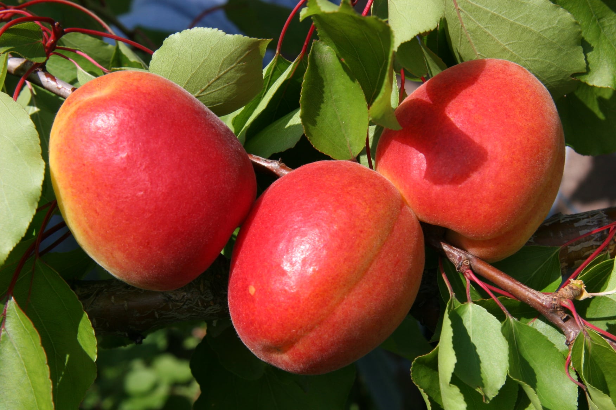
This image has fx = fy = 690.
Does a 0.03 m opening suffice to grasp the apricot @ (147, 178) across its width? Write 1 for yes and 0 for no.
Answer:
0
Which one is closer up, the apricot @ (147, 178) or the green leaf @ (212, 66)?
Answer:
The apricot.
If I drew a straight line from the apricot @ (147, 178) to the green leaf @ (212, 66), how long would it be? Roughly is fine.
Answer:
Approximately 0.05 m.
What's the camera's distance to the red leaf stem @ (109, 37)? Roughly is fine.
Answer:
0.21 m, roughly.
